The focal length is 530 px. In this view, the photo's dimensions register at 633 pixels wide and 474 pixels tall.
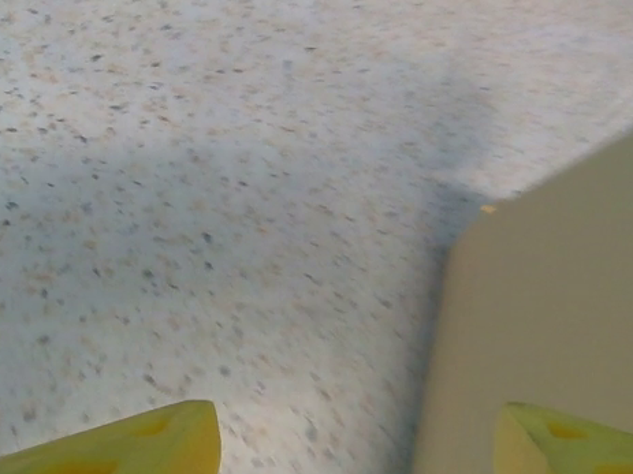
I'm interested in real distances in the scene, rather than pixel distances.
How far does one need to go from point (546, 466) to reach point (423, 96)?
24.7 cm

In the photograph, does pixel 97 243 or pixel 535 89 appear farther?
pixel 535 89

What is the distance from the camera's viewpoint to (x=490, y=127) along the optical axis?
0.977 ft

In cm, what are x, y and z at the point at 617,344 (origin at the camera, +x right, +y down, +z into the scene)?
(7.6, 2.7, 13.0)

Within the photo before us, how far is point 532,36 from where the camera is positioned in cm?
35.2

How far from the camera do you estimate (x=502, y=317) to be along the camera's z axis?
7.30 inches

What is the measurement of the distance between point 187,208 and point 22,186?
0.190ft

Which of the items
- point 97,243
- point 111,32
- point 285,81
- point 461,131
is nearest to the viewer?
point 97,243

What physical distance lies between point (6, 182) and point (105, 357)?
0.07 meters

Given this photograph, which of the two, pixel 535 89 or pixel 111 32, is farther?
pixel 535 89

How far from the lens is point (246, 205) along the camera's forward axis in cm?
22.5

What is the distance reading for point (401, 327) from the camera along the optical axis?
8.94 inches

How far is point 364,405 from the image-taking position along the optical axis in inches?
8.16

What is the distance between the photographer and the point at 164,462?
0.07 m

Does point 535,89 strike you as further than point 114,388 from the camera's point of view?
Yes

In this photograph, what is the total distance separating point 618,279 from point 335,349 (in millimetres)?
110

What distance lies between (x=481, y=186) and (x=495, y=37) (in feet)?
0.40

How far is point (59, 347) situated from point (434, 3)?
282mm

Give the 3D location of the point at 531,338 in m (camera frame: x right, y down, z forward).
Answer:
(0.068, 0.032, 0.166)

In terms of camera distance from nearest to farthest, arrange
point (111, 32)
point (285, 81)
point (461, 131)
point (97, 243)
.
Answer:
point (97, 243) < point (111, 32) < point (285, 81) < point (461, 131)

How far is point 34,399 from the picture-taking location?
6.76 inches

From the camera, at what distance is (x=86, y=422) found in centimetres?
17.4

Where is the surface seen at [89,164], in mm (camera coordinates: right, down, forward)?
(-87, -28, 208)
